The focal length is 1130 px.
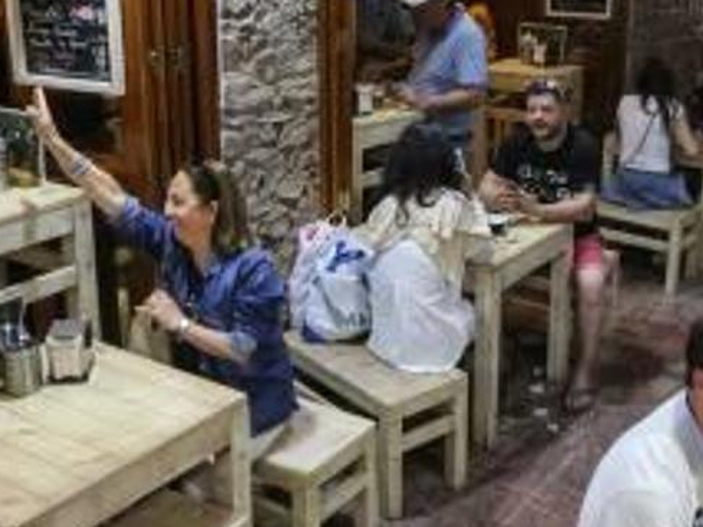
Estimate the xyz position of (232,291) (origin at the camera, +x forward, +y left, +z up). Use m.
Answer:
(3.65, 0.37, -0.09)

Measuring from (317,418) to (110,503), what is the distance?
1147 millimetres

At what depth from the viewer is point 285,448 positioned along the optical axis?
12.2 feet

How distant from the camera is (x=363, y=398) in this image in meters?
4.15

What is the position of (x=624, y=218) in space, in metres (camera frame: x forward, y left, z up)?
(6.72, -1.66, 0.28)

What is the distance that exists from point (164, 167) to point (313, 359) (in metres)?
1.03

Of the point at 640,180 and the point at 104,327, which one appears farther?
the point at 640,180

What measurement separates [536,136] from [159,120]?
1.83 m

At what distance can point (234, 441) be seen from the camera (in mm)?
3267

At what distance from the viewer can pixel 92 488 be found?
9.17ft

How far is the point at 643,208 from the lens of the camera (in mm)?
6674

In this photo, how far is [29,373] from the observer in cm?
329

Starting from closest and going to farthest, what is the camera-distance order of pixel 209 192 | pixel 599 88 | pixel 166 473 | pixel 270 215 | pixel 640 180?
pixel 166 473 → pixel 209 192 → pixel 270 215 → pixel 640 180 → pixel 599 88

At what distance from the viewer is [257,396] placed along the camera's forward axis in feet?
12.2

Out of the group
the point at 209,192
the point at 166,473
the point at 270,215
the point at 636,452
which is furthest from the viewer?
the point at 270,215

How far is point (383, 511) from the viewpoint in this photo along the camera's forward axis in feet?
13.9

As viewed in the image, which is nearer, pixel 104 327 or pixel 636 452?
pixel 636 452

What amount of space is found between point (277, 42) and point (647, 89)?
253 cm

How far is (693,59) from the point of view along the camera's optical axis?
10064mm

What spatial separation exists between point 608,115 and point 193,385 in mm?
6342

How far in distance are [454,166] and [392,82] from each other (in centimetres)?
326

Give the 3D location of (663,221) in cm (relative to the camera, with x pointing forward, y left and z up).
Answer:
(655, -185, 26)

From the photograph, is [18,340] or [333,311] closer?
[18,340]
